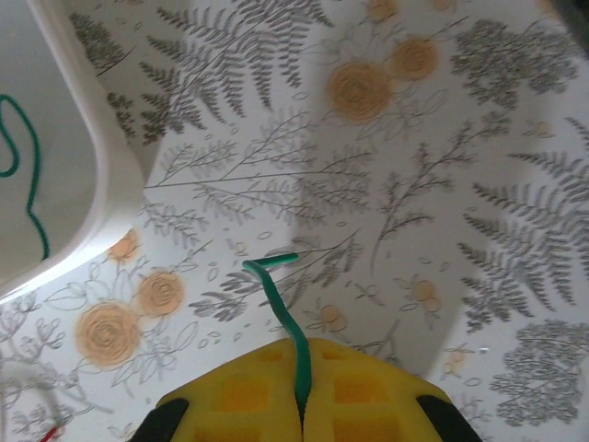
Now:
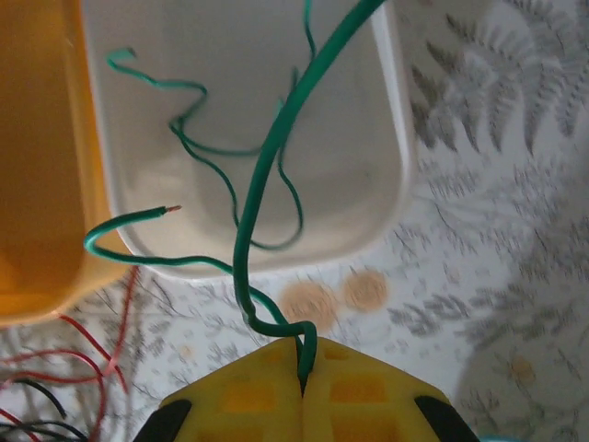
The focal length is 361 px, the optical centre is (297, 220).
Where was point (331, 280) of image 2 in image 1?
[124, 294]
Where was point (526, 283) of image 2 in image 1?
[307, 231]
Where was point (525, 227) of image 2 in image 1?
[289, 180]
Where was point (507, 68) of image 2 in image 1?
[227, 43]
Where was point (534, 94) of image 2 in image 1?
[257, 58]
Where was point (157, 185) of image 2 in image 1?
out of view
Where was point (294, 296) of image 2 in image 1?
[92, 326]
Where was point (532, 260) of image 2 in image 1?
[305, 208]
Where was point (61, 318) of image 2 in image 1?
out of view
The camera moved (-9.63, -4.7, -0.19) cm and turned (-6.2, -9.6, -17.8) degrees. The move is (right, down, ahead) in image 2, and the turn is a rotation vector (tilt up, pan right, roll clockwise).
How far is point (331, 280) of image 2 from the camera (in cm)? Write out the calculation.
In image 1: (124, 294)
Lens distortion: small
Without the rotation = (124, 294) rotated by (6.2, 9.6, 17.8) degrees = (187, 208)
Disparity in x = 187 − 331 = -144 px
Pixels from centre = 187 − 297 = -110 px
Depth = (focal length × move right − pixels from centre × move ahead) / disparity = (361 × (-9.63) − (-110) × (-0.19)) / (-144) = (-3476.43 − 20.9) / (-144) = -3497.33 / (-144) = 24.3 cm
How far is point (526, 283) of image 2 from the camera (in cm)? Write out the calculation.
In image 1: (307, 231)
Lens distortion: small
Without the rotation = (307, 231) rotated by (6.2, 9.6, 17.8) degrees = (370, 204)
Disparity in x = 370 − 526 = -156 px
Pixels from centre = 370 − 297 = 73 px
Depth = (focal length × move right − pixels from centre × move ahead) / disparity = (361 × (-9.63) − 73 × (-0.19)) / (-156) = (-3476.43 − (-13.87)) / (-156) = -3462.56 / (-156) = 22.2 cm
